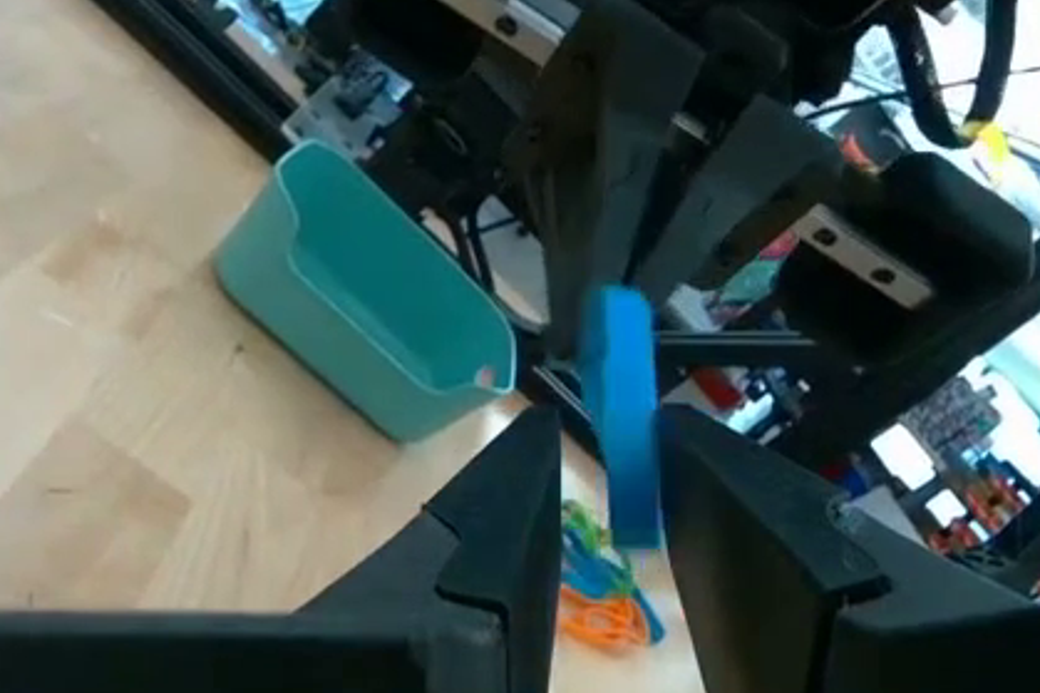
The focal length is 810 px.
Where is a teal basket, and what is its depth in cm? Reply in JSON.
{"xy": [336, 271], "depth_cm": 44.4}
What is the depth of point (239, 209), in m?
0.434
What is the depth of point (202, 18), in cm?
52.8
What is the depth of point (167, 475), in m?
0.271
